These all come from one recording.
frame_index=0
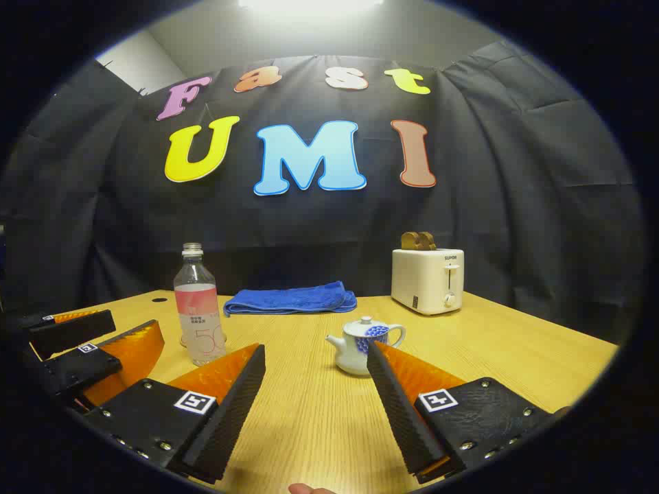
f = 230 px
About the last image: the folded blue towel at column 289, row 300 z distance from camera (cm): 56.5
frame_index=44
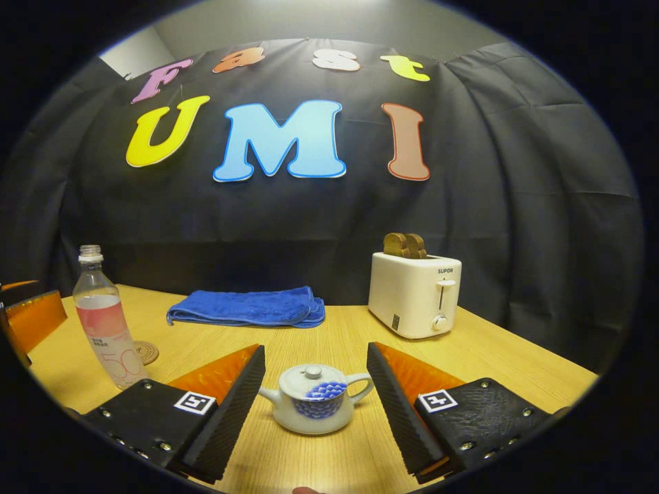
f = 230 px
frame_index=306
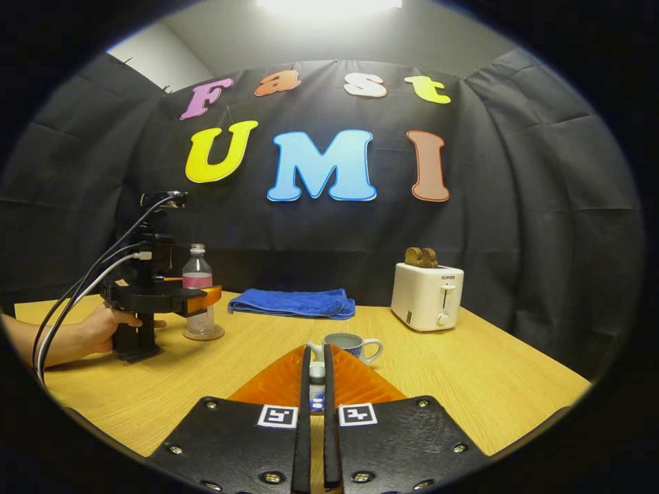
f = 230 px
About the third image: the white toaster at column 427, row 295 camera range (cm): 44.5
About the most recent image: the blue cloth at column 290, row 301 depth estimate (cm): 60.9
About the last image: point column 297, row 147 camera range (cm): 69.3
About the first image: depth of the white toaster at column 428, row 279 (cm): 45.4
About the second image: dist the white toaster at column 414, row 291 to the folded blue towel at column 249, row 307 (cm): 34.8
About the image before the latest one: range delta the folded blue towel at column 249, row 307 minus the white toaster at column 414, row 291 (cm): 9.8
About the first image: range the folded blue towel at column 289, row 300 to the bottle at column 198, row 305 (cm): 34.8
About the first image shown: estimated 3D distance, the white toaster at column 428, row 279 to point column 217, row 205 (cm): 66.5
